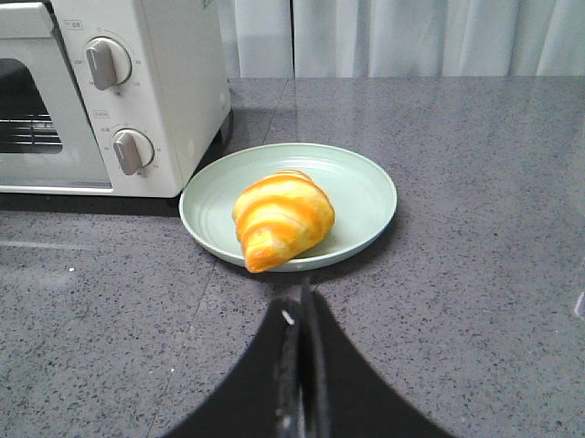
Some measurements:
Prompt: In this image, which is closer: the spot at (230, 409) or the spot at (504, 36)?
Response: The spot at (230, 409).

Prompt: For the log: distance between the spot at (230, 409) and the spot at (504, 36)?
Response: 743 millimeters.

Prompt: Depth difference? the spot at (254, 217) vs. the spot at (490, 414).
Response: 72 millimeters.

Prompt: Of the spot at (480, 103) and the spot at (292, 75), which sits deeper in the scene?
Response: The spot at (292, 75).

